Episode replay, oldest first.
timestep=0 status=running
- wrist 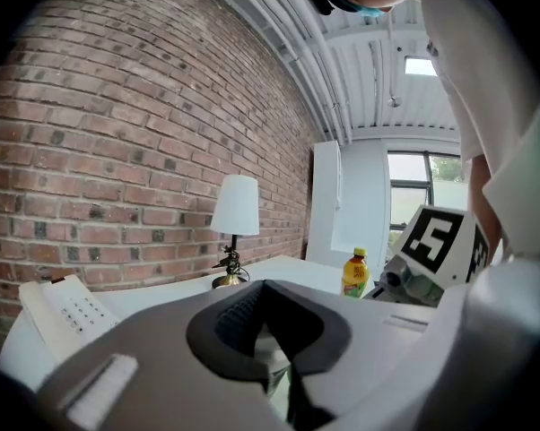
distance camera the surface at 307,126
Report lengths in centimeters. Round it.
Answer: 151
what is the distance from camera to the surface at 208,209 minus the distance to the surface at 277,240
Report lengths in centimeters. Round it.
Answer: -49
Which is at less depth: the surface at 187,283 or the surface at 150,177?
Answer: surface at 150,177
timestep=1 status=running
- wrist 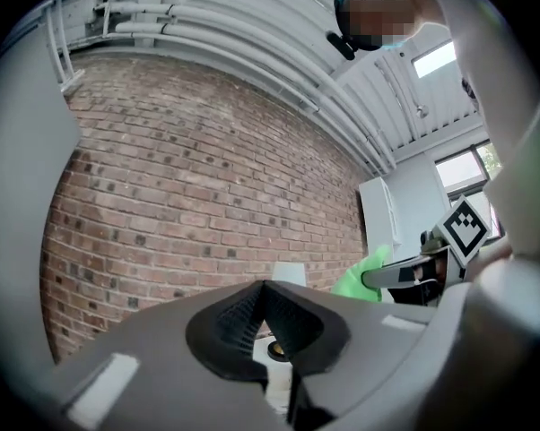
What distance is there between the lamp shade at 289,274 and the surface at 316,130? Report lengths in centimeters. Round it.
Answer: 152
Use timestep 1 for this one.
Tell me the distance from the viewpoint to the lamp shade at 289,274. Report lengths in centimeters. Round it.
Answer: 46
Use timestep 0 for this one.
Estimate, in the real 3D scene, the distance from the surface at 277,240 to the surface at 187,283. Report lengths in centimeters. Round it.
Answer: 69
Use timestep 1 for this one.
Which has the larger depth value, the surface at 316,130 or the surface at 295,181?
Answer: surface at 316,130
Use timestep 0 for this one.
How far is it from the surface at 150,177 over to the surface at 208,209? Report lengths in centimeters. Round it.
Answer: 24
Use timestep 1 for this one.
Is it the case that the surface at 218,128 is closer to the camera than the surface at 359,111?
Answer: yes
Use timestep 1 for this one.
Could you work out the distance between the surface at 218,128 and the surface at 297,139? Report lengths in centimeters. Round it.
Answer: 67
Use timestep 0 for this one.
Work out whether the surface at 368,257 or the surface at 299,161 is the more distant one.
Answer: surface at 368,257
